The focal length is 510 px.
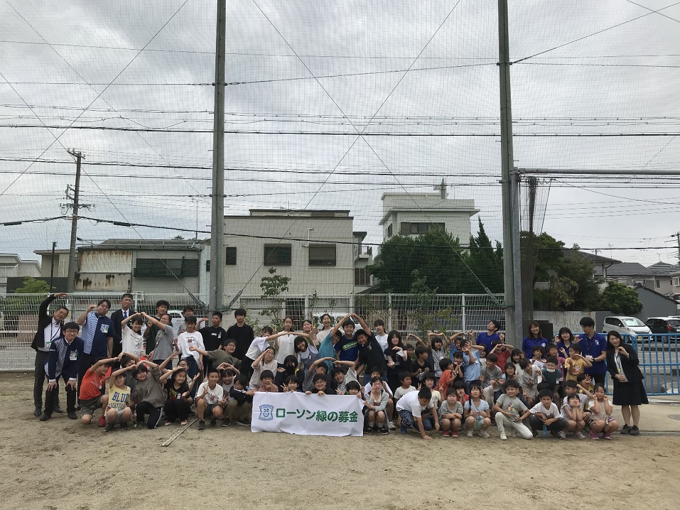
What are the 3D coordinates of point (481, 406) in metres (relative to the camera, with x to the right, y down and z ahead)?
(1.77, 1.90, 6.36)

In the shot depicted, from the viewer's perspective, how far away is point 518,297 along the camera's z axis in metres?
8.57

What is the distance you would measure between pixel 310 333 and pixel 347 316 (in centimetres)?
60

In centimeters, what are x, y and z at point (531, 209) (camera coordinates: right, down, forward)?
(333, -80, 887)

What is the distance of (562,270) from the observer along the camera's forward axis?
2294 cm

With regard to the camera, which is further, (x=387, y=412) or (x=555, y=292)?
(x=555, y=292)

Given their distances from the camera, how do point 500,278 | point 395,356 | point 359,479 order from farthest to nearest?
point 500,278 > point 395,356 > point 359,479

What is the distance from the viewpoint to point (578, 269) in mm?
23000

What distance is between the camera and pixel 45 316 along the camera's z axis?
23.2 feet

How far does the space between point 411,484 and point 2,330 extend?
34.9ft

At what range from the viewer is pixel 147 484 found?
170 inches

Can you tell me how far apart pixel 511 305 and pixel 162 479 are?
6.34m

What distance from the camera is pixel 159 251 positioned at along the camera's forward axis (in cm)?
1847

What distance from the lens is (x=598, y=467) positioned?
509 centimetres

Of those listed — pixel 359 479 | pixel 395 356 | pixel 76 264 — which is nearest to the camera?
pixel 359 479

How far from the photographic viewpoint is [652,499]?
14.0ft

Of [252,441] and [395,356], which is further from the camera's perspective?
[395,356]

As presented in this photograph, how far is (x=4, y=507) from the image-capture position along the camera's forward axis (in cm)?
386

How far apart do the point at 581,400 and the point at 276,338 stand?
13.3 ft

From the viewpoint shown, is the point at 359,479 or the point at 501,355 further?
the point at 501,355

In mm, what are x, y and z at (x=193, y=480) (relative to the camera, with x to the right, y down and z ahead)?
(-1281, 1973, 4449)

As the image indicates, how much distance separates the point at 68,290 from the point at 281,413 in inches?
629

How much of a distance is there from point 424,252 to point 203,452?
253 inches
